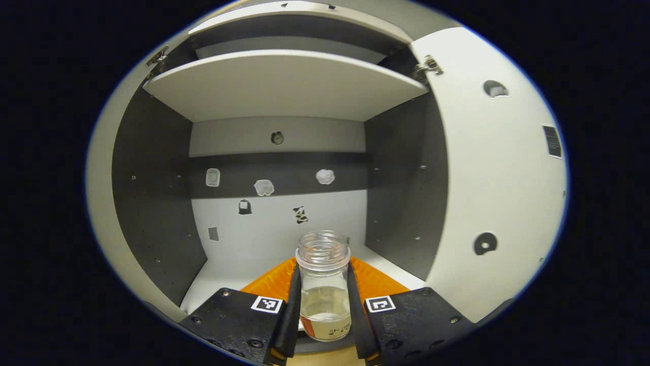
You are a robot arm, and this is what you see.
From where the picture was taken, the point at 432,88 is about 18.5cm away.
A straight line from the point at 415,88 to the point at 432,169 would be 16.9cm long.
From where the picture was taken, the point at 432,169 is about 23.0cm away.
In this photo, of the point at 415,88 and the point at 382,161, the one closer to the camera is the point at 415,88.
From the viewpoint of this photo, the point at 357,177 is 42.8cm away.
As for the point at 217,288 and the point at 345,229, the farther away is the point at 345,229.
